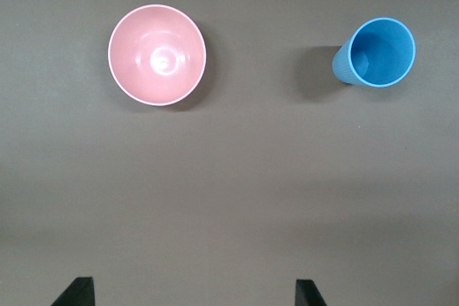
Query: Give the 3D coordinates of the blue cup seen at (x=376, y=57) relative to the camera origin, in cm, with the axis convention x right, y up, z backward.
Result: (22.5, 15.2, -49.1)
